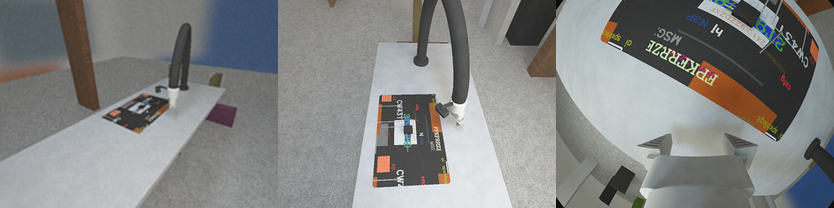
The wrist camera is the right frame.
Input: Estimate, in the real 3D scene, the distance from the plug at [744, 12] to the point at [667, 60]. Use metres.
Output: about 0.135 metres
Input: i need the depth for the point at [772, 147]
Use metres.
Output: about 0.176 metres
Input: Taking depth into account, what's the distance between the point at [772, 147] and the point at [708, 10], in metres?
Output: about 0.292 metres
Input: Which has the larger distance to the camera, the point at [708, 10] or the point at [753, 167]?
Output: the point at [753, 167]
